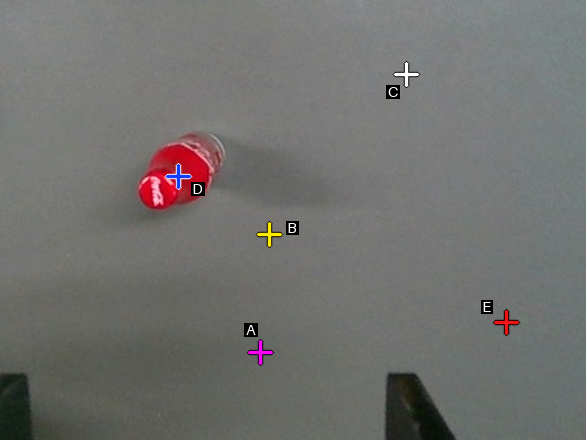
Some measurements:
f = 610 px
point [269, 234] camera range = 62.6 cm
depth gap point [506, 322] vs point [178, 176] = 21.9 cm
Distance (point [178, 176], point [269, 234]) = 20.6 cm
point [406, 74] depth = 59.1 cm
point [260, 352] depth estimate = 65.6 cm
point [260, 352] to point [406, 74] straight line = 32.4 cm
